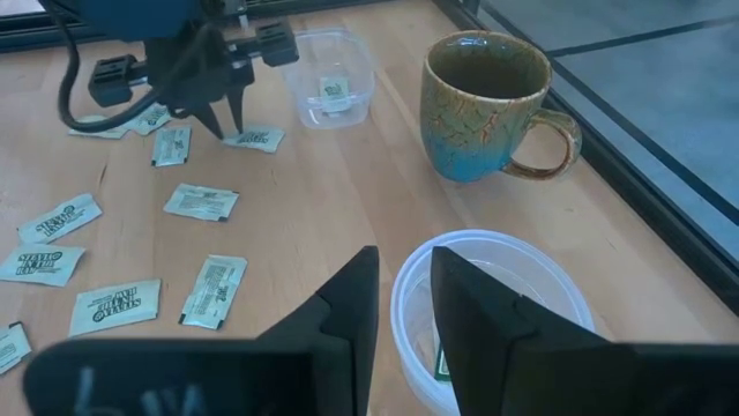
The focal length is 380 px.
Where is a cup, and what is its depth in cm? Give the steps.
Position in the image: (486, 80)
Edges: (498, 34), (502, 170)
Apparent size = √((502 − 498)² + (170 − 34)²) = 136 px
Physical size ≈ 11.9 cm
Depth = focal length × physical size ÷ apparent size = 380 × 11.9 ÷ 136 = 33.2 cm
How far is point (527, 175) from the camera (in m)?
0.330
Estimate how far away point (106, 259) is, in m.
0.315
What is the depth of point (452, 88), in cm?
28.0
